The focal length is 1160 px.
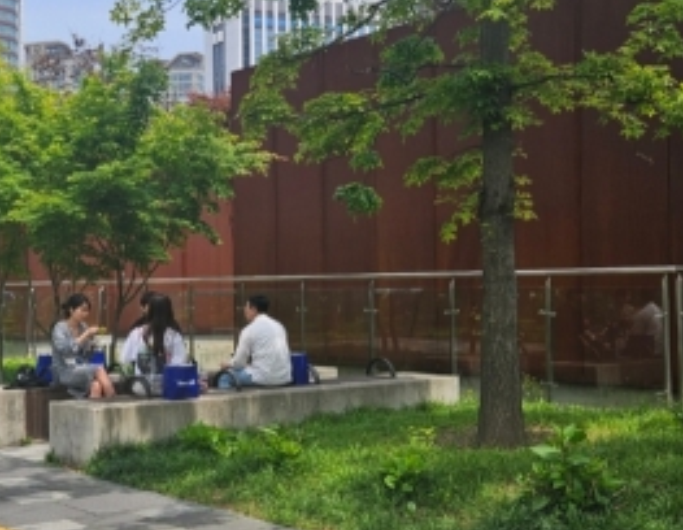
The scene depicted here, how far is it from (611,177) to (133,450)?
6870mm

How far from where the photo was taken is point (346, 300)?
49.9 ft

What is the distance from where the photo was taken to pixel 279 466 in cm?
856

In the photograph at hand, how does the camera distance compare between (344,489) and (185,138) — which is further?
(185,138)

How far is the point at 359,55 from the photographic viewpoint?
16.8 metres

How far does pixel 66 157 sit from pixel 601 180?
6.15 m

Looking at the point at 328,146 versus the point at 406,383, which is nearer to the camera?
the point at 328,146

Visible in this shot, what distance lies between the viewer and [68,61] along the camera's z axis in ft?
146

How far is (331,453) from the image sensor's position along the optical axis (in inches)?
355

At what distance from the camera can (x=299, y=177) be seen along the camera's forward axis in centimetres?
1832

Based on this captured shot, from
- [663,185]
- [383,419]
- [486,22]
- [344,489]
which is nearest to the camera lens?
[344,489]

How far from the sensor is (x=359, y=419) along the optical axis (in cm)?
1099

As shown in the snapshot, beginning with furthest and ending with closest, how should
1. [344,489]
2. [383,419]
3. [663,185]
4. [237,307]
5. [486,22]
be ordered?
[237,307], [663,185], [383,419], [486,22], [344,489]

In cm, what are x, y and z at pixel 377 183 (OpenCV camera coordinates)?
(51, -118, 1697)

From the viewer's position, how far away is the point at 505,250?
9.47 meters

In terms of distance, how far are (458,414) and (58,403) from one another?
3857 mm

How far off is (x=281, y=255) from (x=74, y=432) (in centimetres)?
923

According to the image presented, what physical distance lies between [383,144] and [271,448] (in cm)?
875

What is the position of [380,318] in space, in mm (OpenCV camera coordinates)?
(478, 677, 14776)

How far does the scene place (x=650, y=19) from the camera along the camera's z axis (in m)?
9.24

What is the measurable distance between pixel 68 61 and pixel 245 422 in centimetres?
3642

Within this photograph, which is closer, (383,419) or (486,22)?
(486,22)

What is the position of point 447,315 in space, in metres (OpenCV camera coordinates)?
(1.26, 0.61, 14.05)
